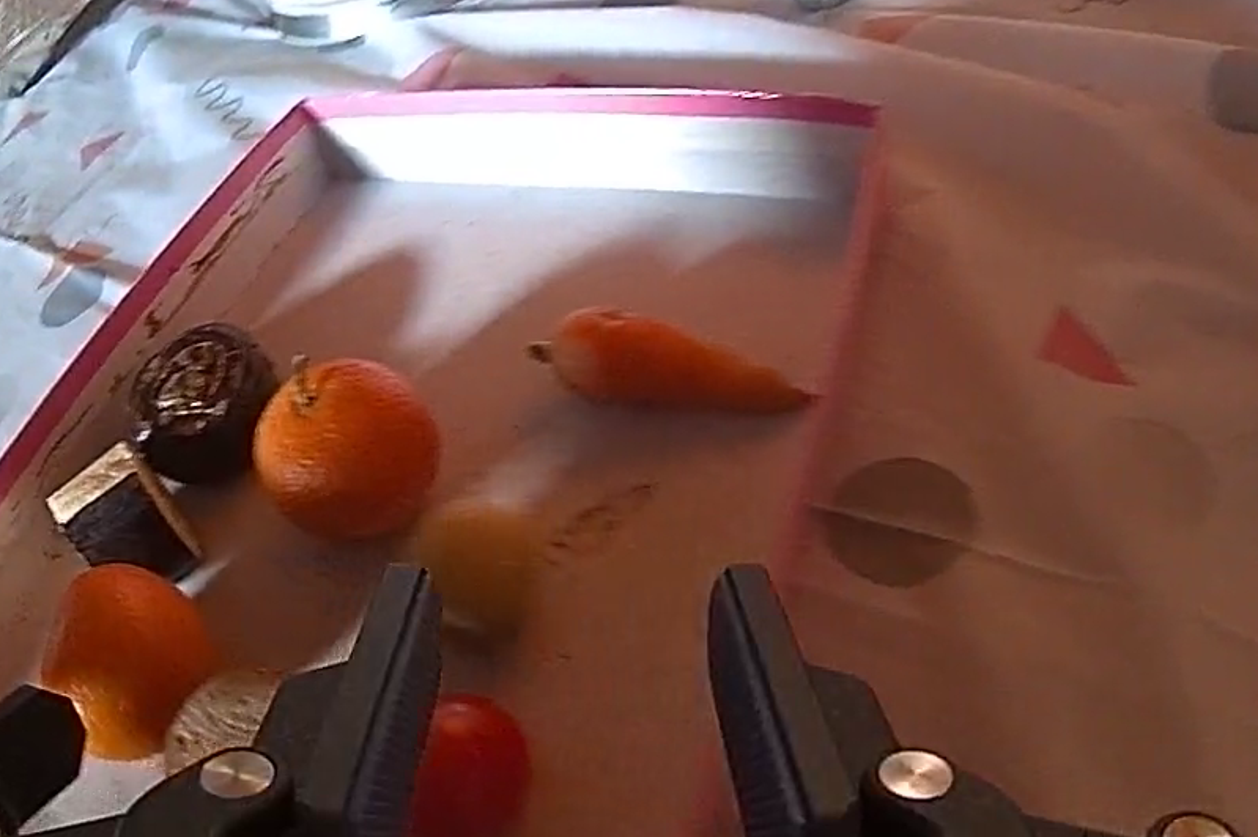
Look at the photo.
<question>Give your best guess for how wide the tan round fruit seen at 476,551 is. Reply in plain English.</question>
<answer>Close to 2.3cm.</answer>
